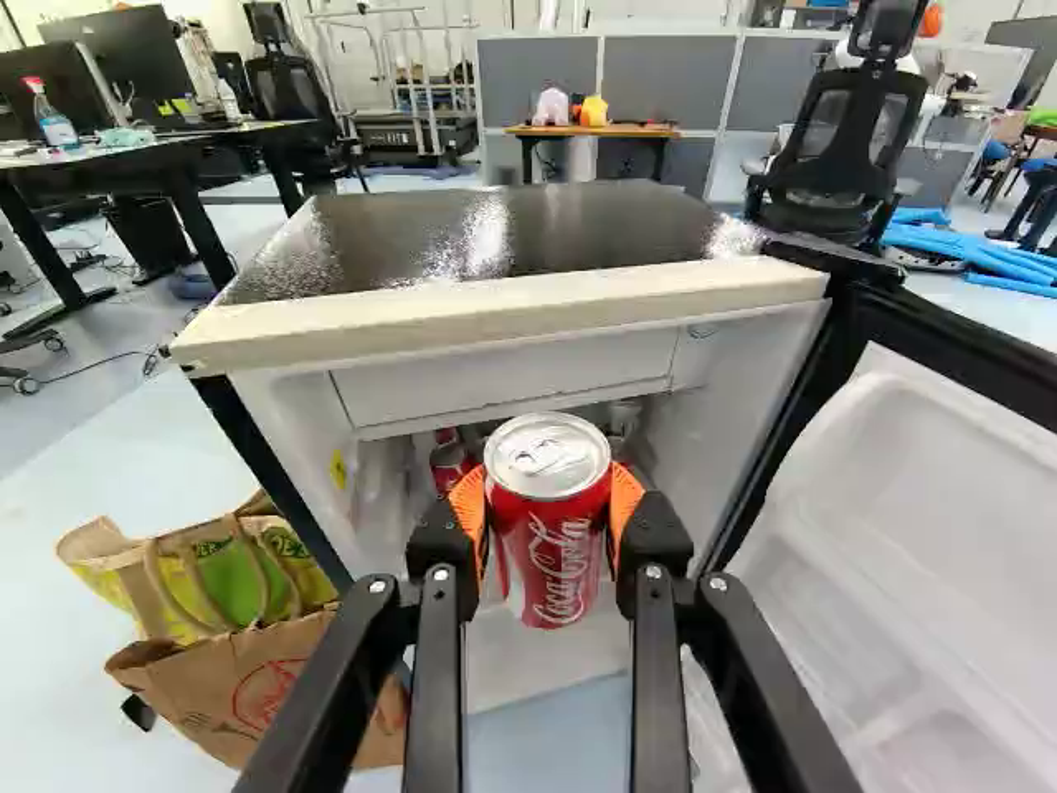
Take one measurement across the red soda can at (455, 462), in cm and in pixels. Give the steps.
True size: about 5.6 cm
Endpoints: (433, 474), (469, 456)
Apparent size = sqrt((469 - 433)^2 + (474 - 456)^2) = 40 px
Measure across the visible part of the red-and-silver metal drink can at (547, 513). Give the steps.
True size: about 11.2 cm
Endpoints: (547, 413), (547, 628)
Apparent size = 628 - 413 = 215 px
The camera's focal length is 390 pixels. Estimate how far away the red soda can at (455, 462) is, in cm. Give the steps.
Depth = focal length * true size / apparent size = 390 * 5.6 / 40 = 54.6 cm
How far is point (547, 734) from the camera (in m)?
0.714
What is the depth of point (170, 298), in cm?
221.3
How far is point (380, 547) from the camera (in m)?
0.417
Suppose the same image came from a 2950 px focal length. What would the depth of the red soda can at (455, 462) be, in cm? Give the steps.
Depth = focal length * true size / apparent size = 2950 * 5.6 / 40 = 413.0 cm
